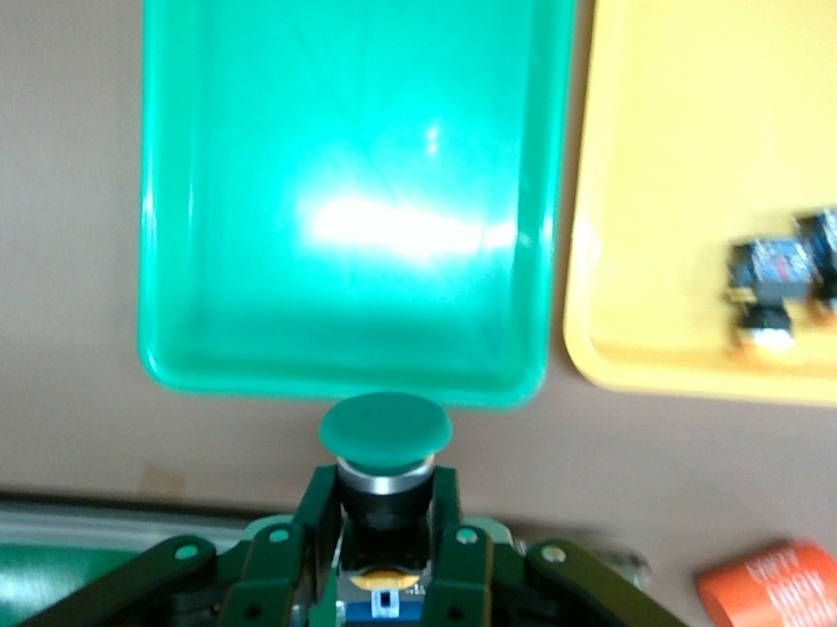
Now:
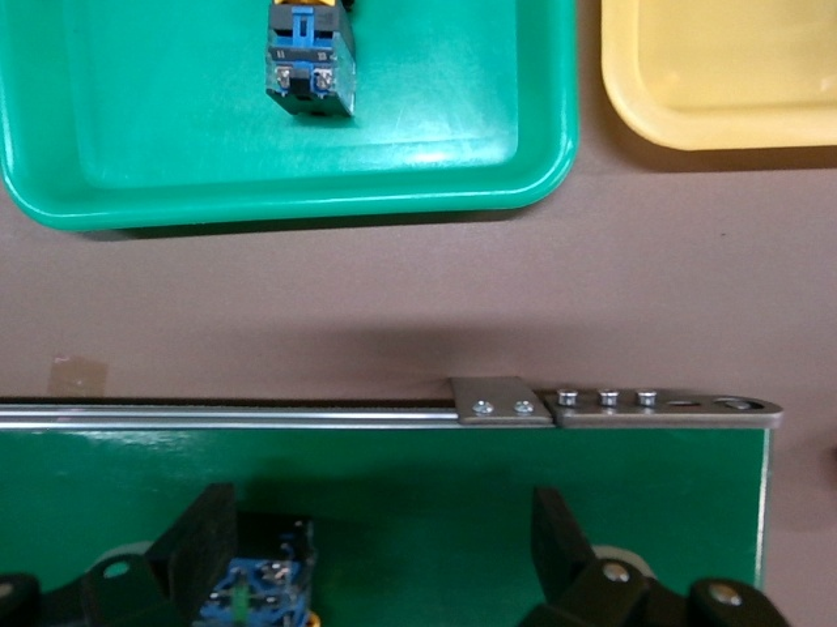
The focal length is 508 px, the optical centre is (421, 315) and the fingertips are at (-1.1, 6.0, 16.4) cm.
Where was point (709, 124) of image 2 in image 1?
[628, 375]
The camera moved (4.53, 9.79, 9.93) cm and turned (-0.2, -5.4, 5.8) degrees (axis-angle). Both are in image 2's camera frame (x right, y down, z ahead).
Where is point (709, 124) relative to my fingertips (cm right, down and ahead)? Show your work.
Match in image 1: (628, 375)
Lens distortion: small
Without the rotation = (628, 375) rotated by (0.2, 5.4, -5.8) degrees = (691, 351)
Disparity in y = 351 - 124 = 227 px
Pixels from centre = 351 - 315 = 36 px
Depth = (focal length * move down - pixels from centre * move ahead) / disparity = (508 * 9.79 - 36 * 9.93) / 227 = (4973.32 - 357.48) / 227 = 4615.84 / 227 = 20.3 cm
Right of the camera ≈ 11.7 cm
Down from the camera ≈ -7.7 cm
Offset = (right, down, depth) - fingertips = (11.7, -7.7, 20.3) - (-1.1, 6.0, 16.4) = (12.8, -13.7, 3.9) cm
Between the fingers? no
